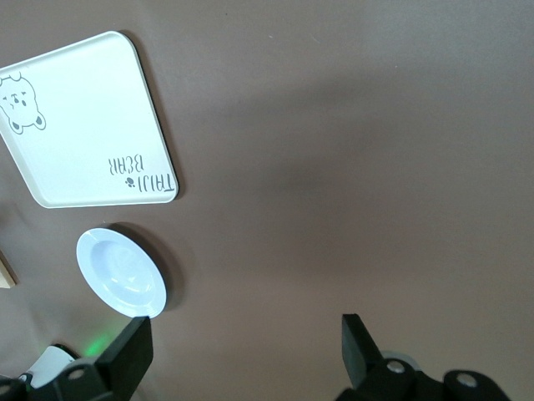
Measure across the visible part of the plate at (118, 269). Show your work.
Actual size ≈ 21.7 cm
Edge pixels: (82, 234), (159, 312)
Size in the image = sqrt((159 - 82)^2 + (312 - 234)^2) = 110 px
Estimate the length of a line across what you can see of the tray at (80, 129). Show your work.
Actual size ≈ 26.8 cm
Edge pixels: (55, 51), (104, 205)
Size in the image = sqrt((104 - 55)^2 + (205 - 51)^2) = 162 px
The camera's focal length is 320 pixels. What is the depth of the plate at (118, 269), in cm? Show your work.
Depth = focal length * actual size / size in the image = 320 * 21.7 / 110 = 63.1 cm
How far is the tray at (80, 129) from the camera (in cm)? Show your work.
Depth = focal length * actual size / size in the image = 320 * 26.8 / 162 = 52.9 cm
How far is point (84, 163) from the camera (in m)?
0.592
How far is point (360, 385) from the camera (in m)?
0.094
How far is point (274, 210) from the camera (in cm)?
48.9
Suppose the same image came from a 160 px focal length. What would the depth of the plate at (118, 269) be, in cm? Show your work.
Depth = focal length * actual size / size in the image = 160 * 21.7 / 110 = 31.6 cm
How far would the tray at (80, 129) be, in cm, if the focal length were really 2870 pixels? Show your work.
Depth = focal length * actual size / size in the image = 2870 * 26.8 / 162 = 474.8 cm
